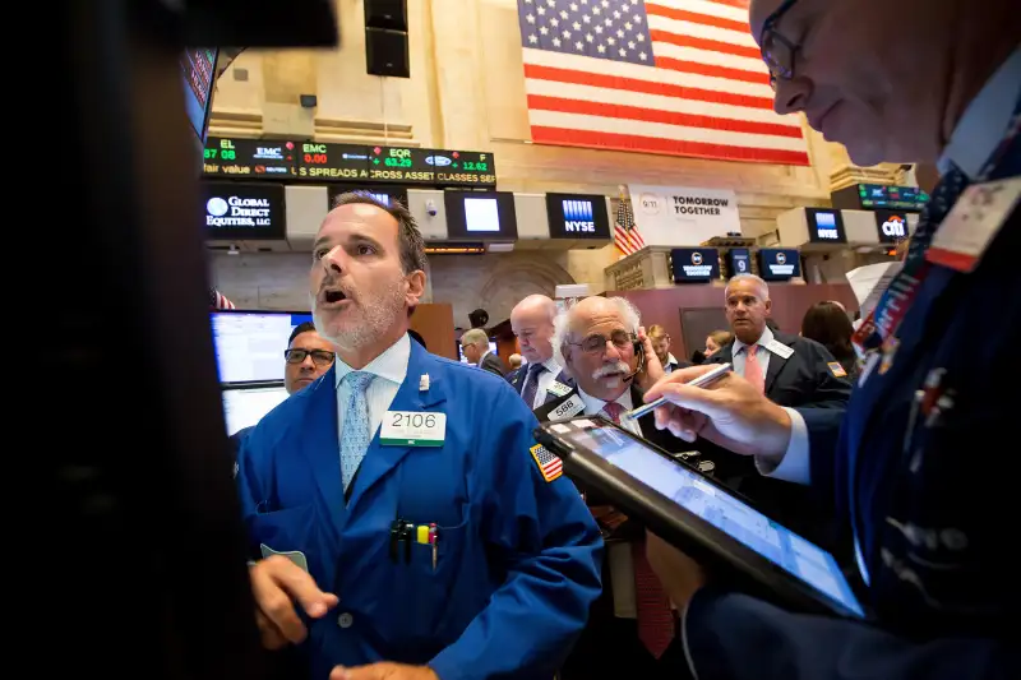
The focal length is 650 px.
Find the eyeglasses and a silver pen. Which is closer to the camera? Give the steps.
Eyeglasses: at (601, 341), depth ≈ 138.4 cm
Silver pen: at (693, 383), depth ≈ 66.8 cm
Comparison: 66.8 < 138.4
Closer: silver pen
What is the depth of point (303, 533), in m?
0.707
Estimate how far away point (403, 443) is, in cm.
74.5
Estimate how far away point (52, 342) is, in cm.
28.4
